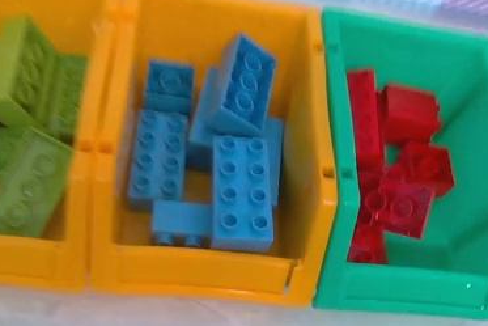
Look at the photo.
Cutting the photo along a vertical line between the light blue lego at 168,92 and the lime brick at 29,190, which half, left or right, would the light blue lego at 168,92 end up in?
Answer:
Right.
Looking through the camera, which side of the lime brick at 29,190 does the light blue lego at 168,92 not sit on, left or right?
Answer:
Left.
